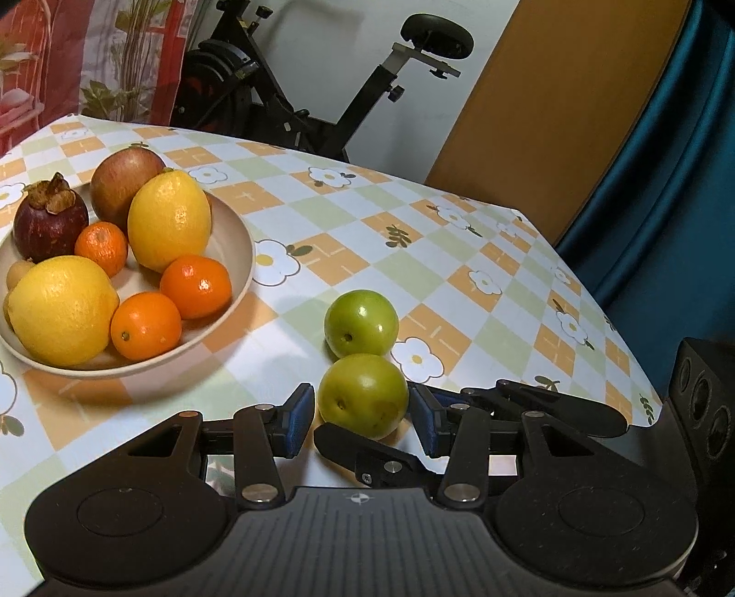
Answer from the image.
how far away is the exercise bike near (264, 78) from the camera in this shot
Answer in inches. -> 34.8 in.
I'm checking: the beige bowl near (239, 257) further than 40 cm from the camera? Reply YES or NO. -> NO.
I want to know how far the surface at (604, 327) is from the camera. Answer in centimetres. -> 42.8 cm.
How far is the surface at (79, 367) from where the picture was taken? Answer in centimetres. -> 12.9 cm.
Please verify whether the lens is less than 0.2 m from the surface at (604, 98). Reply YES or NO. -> NO.
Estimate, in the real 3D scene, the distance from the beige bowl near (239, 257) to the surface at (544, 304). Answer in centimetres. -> 35.2 cm.
